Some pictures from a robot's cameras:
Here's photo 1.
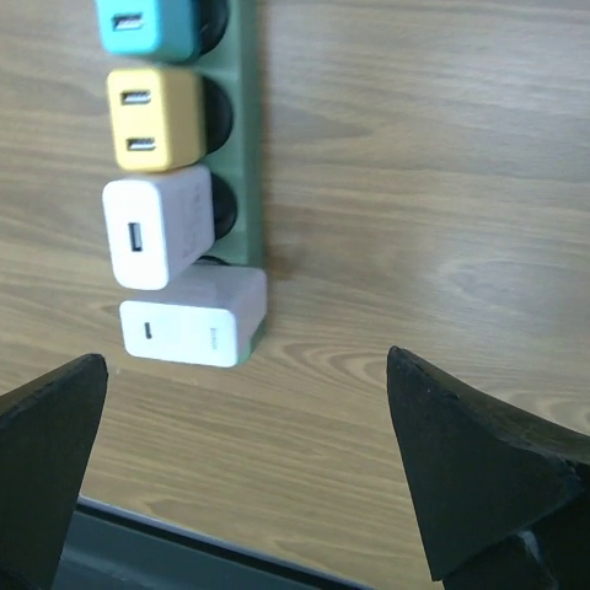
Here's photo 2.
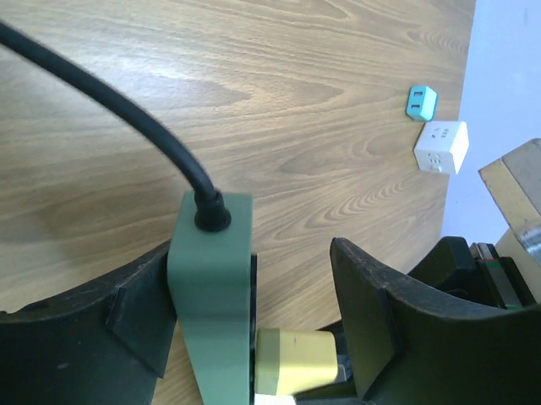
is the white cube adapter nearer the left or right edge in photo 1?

left

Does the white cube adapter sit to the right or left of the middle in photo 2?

right

